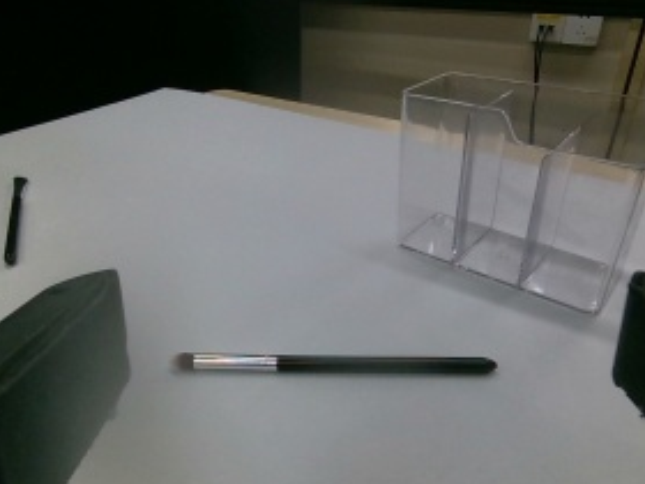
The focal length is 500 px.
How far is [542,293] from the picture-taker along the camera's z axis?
0.276 metres

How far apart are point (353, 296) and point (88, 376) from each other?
0.219 meters

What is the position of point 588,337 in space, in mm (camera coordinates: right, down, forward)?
(134, 48, 249)

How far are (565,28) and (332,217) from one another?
1.238 metres

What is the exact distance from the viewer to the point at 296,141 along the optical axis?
510 mm

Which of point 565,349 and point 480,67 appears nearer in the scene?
point 565,349

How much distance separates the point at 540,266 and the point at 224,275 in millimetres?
183

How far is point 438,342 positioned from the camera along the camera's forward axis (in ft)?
0.825

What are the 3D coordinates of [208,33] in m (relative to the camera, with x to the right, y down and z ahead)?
(-0.264, -0.483, 1.166)

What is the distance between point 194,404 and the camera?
0.731 ft

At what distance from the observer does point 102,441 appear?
208 millimetres

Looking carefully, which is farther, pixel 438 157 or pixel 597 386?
pixel 438 157

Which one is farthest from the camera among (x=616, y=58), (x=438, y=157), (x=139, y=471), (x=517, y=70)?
(x=517, y=70)

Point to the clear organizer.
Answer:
[528, 185]

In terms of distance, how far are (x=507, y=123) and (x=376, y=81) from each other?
59.92 inches

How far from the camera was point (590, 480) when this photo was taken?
7.21 inches

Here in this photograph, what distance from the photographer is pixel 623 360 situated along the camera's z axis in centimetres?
8.9

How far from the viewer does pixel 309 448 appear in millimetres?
201
